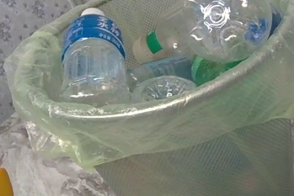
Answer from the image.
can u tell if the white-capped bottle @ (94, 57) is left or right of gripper It's left for the white-capped bottle @ (94, 57).
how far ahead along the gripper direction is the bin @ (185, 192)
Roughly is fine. The bin @ (185, 192) is 5 in ahead.
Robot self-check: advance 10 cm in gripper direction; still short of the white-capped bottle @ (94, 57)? yep
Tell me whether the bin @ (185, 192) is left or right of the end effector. Right, that's it.
